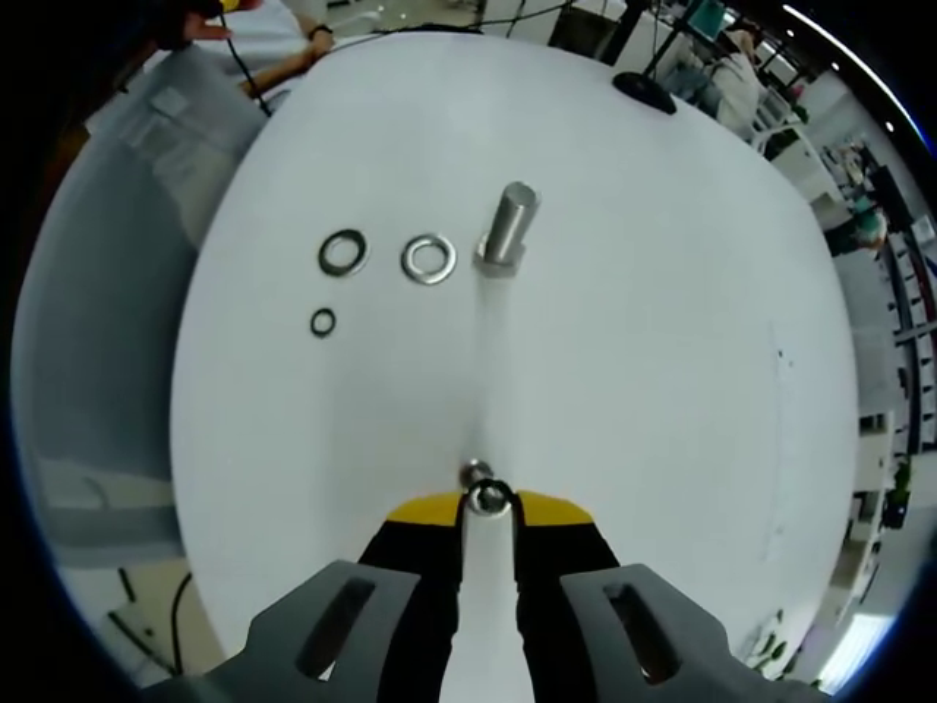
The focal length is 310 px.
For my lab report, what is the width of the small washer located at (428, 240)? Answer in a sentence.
A grasp on the small washer located at (428, 240) requires a jaw opening of about 3.5 centimeters.
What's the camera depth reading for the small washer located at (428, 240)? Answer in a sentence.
The estimated depth of the small washer located at (428, 240) from the camera is 19.2 centimeters.
